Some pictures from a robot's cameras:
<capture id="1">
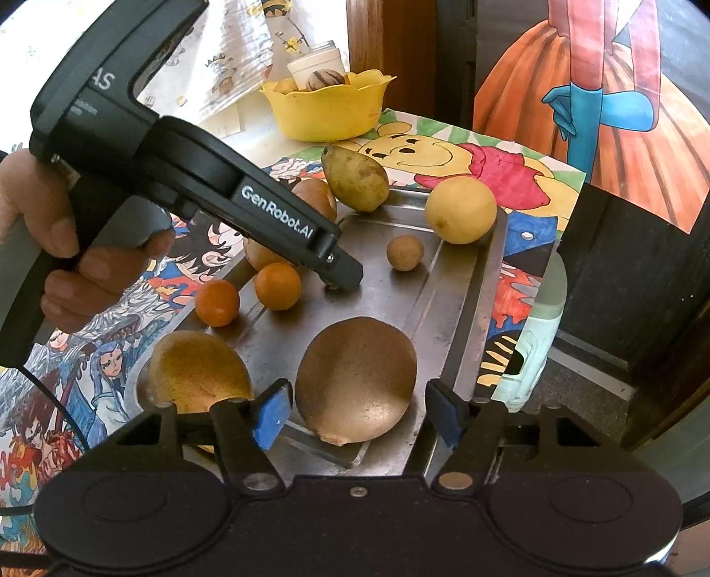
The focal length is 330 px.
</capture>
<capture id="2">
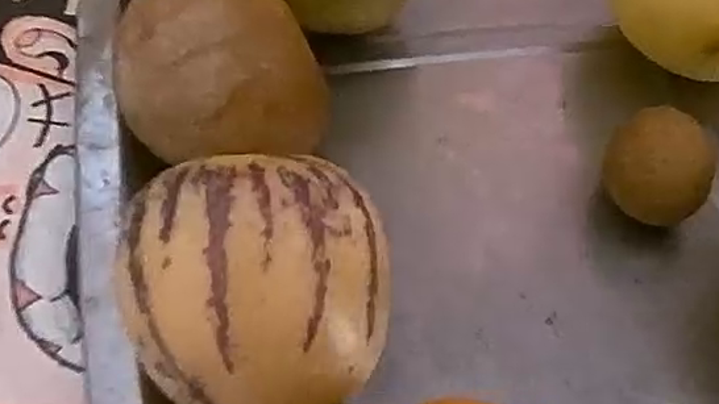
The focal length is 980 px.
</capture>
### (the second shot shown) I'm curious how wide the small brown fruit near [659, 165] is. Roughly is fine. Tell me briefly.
Best guess: 0.03 m.

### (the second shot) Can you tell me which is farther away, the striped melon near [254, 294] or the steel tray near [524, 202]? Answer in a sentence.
The steel tray is the more distant one.

